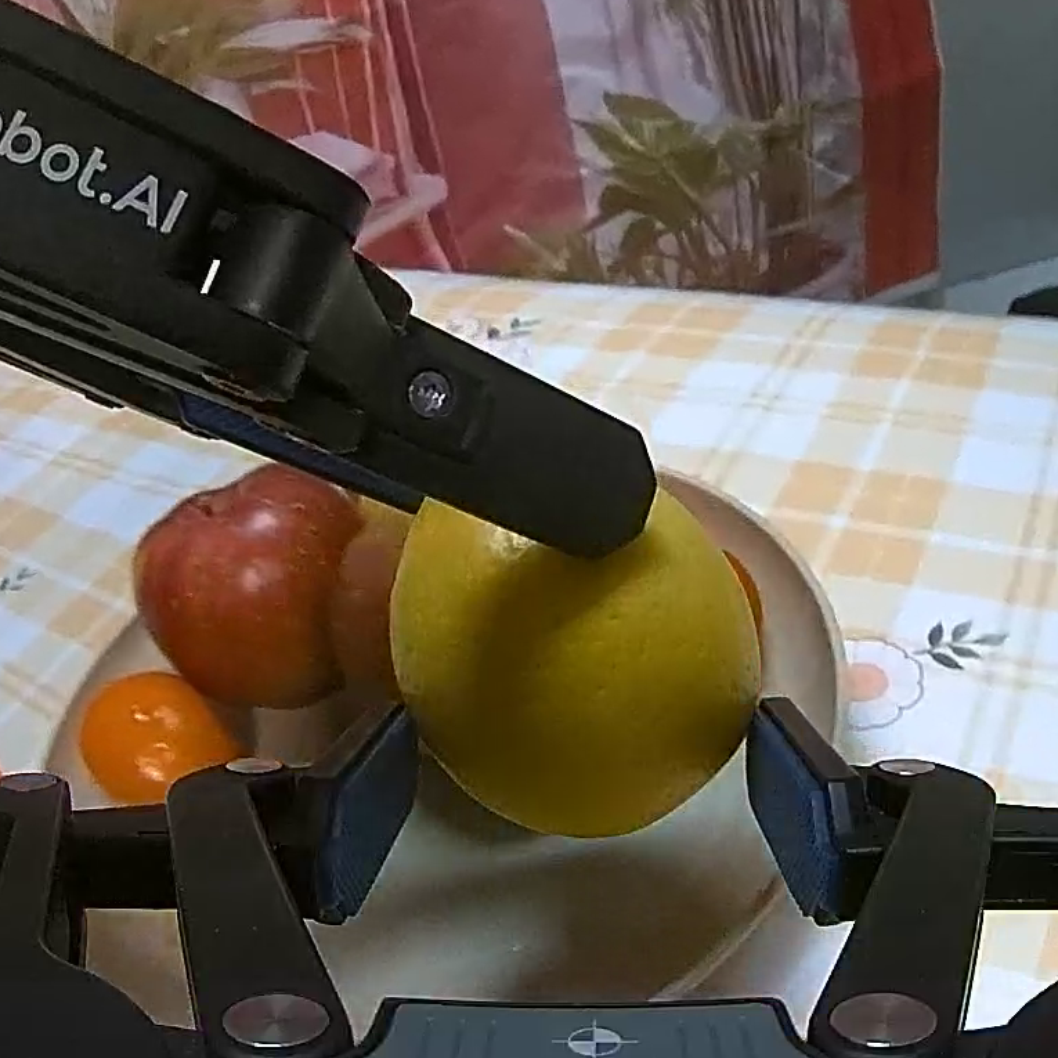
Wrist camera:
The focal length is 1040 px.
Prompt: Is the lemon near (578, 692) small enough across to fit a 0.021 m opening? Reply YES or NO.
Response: NO

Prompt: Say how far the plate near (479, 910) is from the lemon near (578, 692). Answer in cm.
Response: 10.6 cm

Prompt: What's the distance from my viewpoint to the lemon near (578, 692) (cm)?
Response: 12.5 cm

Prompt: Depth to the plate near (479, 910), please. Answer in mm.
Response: 205 mm

